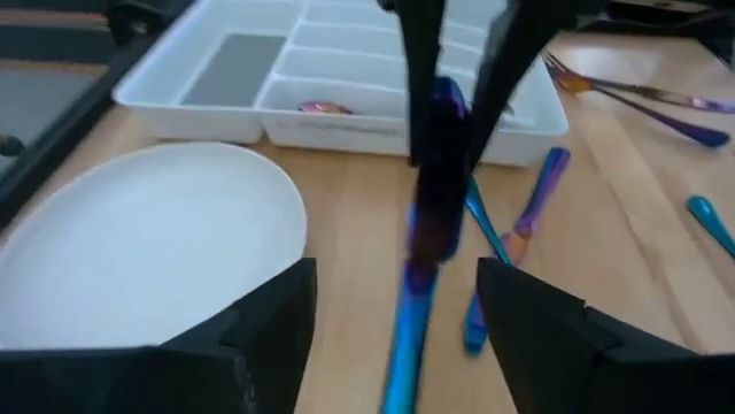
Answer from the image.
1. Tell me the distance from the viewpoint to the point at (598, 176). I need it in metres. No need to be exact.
0.33 m.
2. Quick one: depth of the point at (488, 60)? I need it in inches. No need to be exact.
6 in.
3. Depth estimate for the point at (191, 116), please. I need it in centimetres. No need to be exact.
32 cm.
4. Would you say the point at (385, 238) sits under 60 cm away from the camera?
Yep.
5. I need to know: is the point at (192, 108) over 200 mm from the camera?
Yep.
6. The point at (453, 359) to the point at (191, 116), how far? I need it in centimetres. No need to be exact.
28 cm.
